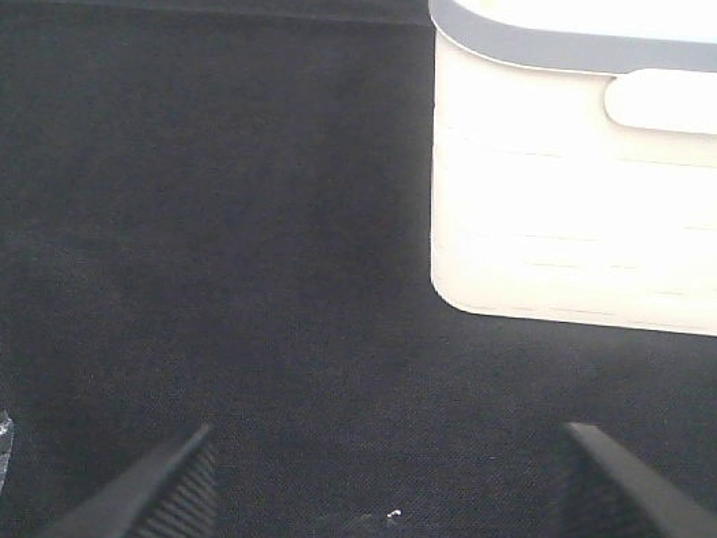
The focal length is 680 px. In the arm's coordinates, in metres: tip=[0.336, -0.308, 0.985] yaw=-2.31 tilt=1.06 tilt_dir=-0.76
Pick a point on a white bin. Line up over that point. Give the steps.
White bin: pixel (616, 197)
Where the gripper would land: below the image
Offset right in the image ≈ 0.126 m
Offset up in the image ≈ 0.203 m
Image right, in the arm's axes = (cos(yaw), sin(yaw)) = (cos(-2.31), sin(-2.31)) = (-0.674, -0.739)
Image up, in the arm's axes = (-sin(yaw), cos(yaw)) = (0.739, -0.674)
Move = offset right × image right + offset up × image up = 0.126 × (-0.674, -0.739) + 0.203 × (0.739, -0.674) = (0.065, -0.230) m
Target = tip + move = (0.336, -0.308) + (0.065, -0.230) = (0.401, -0.538) m
Length of the move = √(0.065² + (-0.230)²) = 0.239 m
Lined up already (within 0.02 m)? 0.239 ≥ 0.02, so no
